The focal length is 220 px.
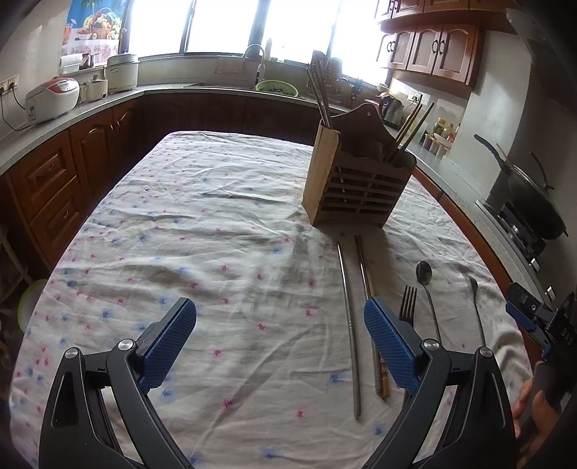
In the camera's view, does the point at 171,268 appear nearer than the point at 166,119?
Yes

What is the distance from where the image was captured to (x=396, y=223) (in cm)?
38.1

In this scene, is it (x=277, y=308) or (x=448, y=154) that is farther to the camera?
(x=448, y=154)

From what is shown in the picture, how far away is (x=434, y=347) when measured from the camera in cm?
6.2

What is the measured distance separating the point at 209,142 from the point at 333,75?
1470 millimetres

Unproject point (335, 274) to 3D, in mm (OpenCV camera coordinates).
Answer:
(68, 45, 257)

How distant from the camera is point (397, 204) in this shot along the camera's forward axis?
44.3 centimetres

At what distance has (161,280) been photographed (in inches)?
8.01

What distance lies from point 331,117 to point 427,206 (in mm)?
384

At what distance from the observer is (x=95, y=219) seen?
0.241 metres

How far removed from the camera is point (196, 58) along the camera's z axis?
133.1 centimetres

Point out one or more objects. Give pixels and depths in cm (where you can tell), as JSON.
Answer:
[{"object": "wooden chopstick", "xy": [370, 285], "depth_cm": 25.0}, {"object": "green basket", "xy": [276, 87], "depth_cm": 139.3}, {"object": "stove", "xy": [522, 231]}, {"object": "spoon", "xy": [424, 274], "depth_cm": 27.3}, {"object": "white flowered cloth", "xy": [202, 224], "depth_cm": 27.6}, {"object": "spork", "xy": [474, 303]}]

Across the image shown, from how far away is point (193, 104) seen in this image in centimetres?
115.2

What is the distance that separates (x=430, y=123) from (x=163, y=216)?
1.706 m

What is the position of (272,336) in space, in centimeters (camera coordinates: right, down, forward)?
(-0.5, 8.9, 18.7)

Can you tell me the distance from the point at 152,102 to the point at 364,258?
60.32 inches

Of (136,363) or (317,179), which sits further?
(317,179)

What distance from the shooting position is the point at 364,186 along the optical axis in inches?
11.55
